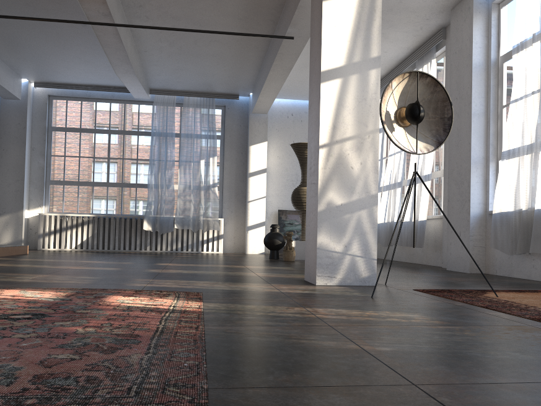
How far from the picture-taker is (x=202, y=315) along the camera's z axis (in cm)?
302

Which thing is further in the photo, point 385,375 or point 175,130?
point 175,130

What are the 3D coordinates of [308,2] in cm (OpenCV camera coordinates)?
(49, -258, 713)

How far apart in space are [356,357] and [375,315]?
1.19 m

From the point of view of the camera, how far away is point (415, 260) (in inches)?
405

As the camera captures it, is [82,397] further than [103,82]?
No

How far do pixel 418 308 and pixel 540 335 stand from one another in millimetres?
1001

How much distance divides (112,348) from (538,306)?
2960mm

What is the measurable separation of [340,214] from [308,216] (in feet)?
1.55

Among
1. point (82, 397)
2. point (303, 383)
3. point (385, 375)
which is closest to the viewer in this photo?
point (82, 397)

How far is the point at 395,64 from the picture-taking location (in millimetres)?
11110

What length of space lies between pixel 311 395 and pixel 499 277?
5942 millimetres

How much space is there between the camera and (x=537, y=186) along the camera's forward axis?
6.23 meters

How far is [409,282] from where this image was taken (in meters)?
5.68

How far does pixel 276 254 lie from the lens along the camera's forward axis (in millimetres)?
10850

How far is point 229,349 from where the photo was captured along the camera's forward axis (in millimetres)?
2122

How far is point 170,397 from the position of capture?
1.48 meters

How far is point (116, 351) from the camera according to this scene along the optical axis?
203cm

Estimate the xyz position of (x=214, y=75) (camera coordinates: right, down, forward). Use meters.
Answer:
(-1.24, -2.81, 12.24)

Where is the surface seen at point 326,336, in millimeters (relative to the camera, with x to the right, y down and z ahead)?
(253, 602, 2456)

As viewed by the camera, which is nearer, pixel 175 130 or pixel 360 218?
pixel 360 218

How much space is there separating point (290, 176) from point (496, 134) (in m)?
7.13

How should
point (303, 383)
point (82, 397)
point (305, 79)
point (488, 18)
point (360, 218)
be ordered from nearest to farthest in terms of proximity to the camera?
point (82, 397), point (303, 383), point (360, 218), point (488, 18), point (305, 79)
